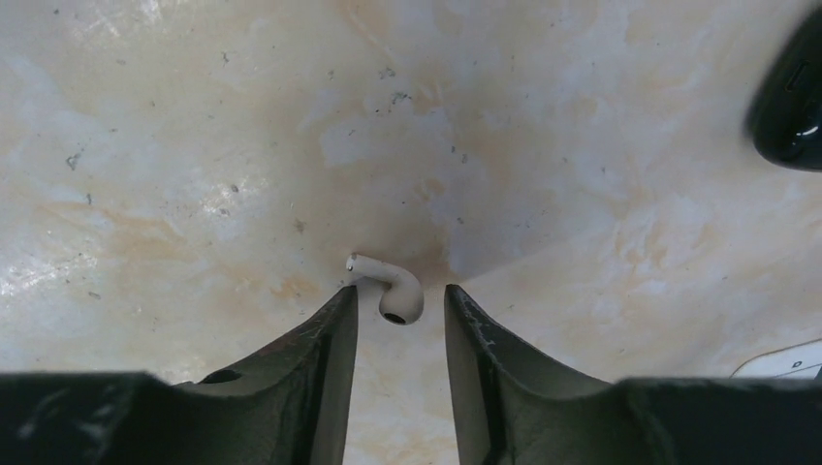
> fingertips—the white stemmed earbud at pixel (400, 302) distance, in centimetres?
Something like 0.6 cm.
